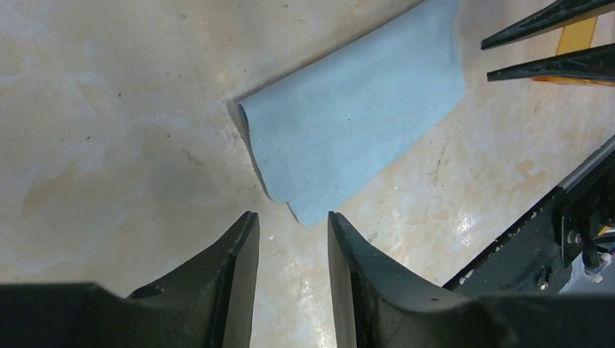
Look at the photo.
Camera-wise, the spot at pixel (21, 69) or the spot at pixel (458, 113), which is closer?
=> The spot at pixel (21, 69)
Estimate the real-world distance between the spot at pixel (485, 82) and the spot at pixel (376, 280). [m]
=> 0.212 meters
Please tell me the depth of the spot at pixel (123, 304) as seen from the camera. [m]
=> 0.038 meters
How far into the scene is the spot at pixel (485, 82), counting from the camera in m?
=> 0.247 meters
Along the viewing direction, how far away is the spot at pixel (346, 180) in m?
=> 0.196 meters
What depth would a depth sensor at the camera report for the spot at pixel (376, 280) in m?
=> 0.081 meters
